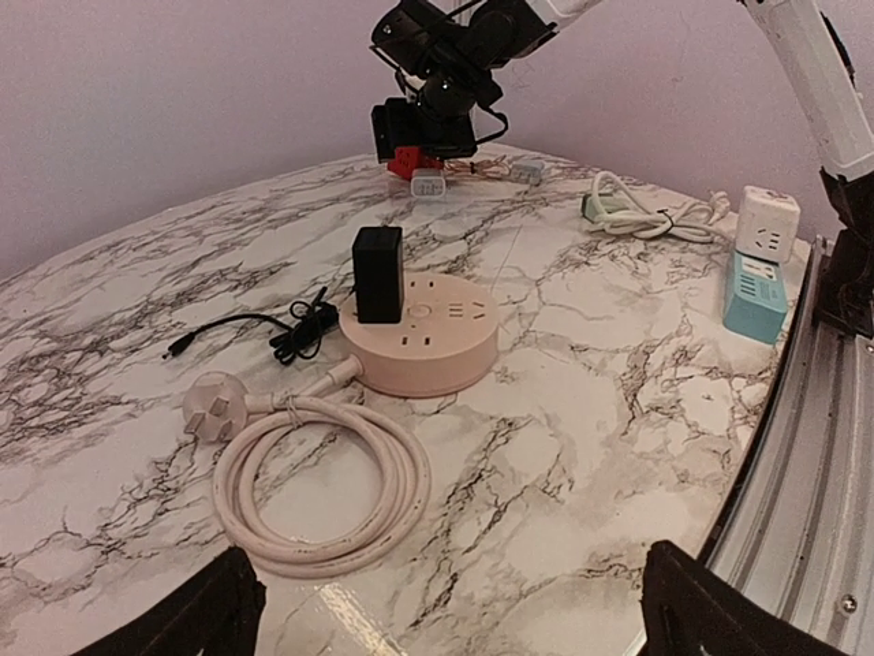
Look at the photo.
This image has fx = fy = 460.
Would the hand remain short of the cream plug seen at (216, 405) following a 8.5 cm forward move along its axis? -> yes
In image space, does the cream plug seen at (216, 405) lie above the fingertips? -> yes
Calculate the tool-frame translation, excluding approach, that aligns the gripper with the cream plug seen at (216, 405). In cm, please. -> 11.7 left, 3.3 down
